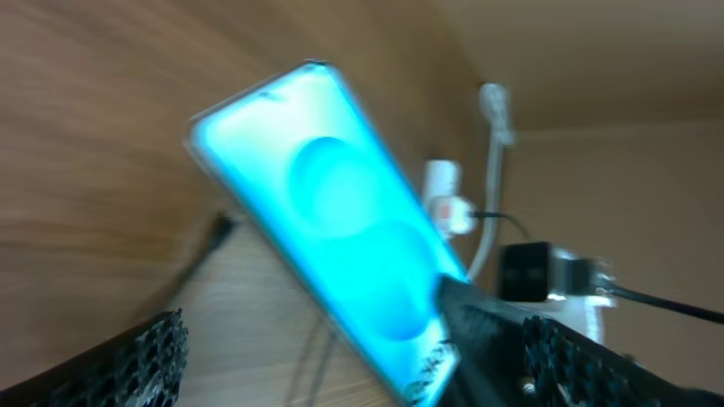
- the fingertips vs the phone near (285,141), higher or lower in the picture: Lower.
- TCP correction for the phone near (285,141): Left 2.8 centimetres, up 3.3 centimetres.
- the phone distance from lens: 13.6 centimetres.
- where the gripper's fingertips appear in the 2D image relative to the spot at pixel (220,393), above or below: Above.
